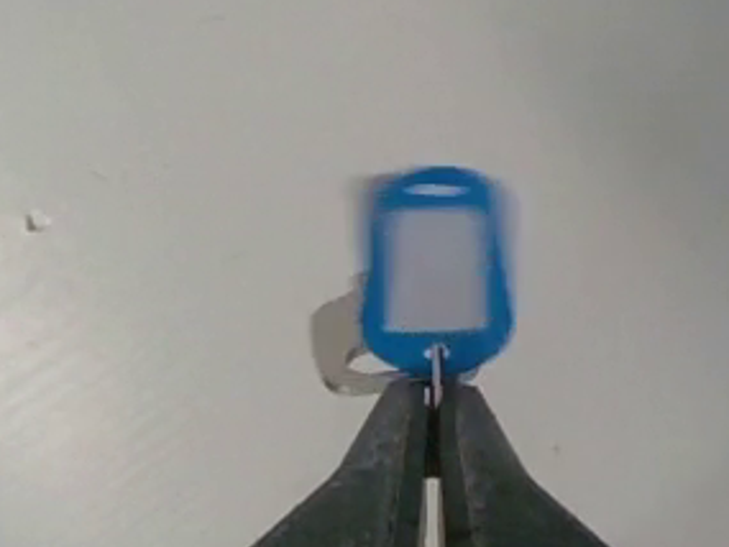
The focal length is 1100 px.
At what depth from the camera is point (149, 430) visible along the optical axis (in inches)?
11.29

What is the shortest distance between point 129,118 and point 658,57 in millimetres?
131

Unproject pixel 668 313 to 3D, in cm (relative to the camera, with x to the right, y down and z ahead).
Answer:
(8.5, 1.1, 30.3)

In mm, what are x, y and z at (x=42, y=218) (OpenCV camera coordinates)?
(-74, -13, 260)

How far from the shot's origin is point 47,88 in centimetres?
25.0

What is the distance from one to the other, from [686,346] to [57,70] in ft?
0.60

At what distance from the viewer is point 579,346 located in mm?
301

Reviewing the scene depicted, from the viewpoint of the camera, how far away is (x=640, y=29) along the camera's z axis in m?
0.27

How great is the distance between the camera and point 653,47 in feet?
0.89

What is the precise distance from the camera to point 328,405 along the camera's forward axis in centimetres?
29.4

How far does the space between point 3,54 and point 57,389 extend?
83 millimetres

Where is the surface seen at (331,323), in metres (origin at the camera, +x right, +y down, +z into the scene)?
(-0.008, 0.013, 0.284)

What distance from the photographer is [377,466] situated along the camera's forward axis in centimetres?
10.8

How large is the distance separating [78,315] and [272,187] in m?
0.06

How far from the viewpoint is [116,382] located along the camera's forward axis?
0.917ft

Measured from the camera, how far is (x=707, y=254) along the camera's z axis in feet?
0.98
